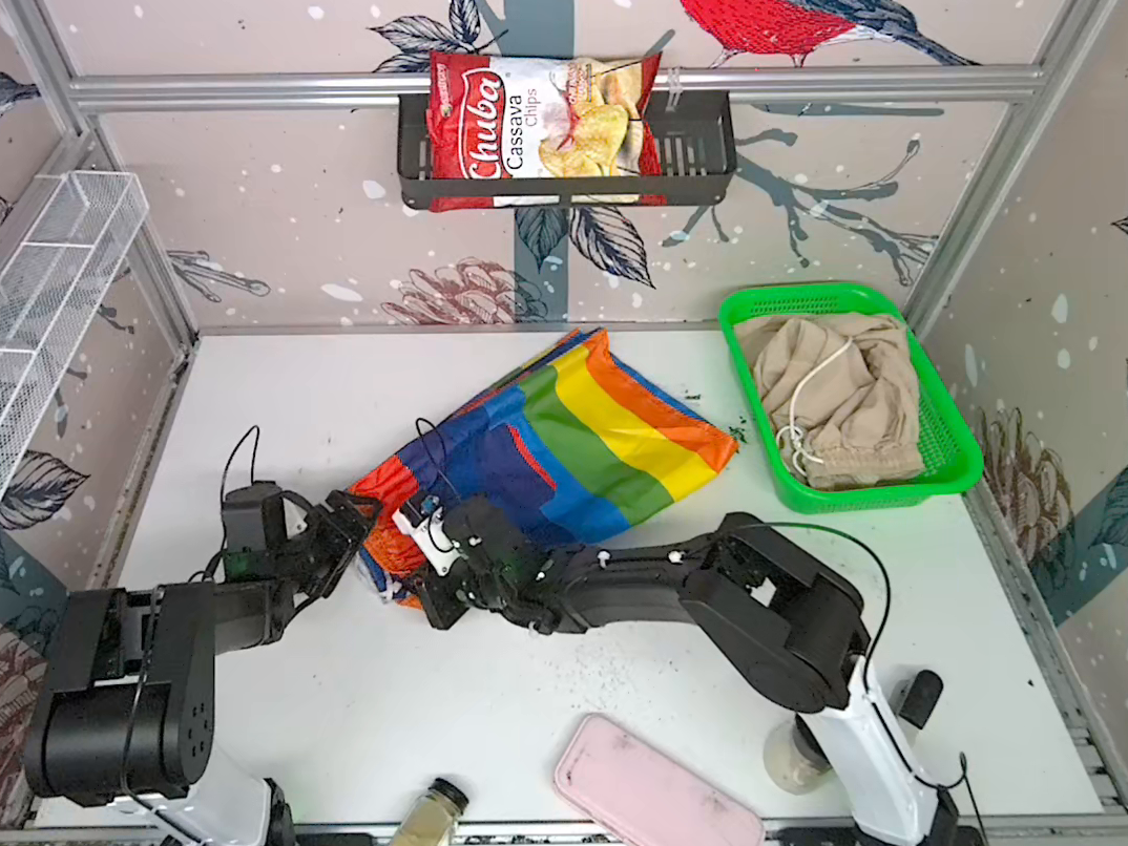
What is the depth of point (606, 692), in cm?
86.8
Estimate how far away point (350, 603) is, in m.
0.939
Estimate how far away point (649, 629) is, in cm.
91.4
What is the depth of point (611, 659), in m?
0.891
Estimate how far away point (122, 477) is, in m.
1.112
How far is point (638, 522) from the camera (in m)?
0.989
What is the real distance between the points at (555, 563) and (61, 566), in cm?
64.5
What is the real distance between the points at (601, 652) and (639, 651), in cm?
4.5
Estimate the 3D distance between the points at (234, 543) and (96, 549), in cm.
40.8
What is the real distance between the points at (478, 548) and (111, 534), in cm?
61.3
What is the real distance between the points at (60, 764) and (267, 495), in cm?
34.8
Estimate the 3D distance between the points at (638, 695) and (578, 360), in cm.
48.2
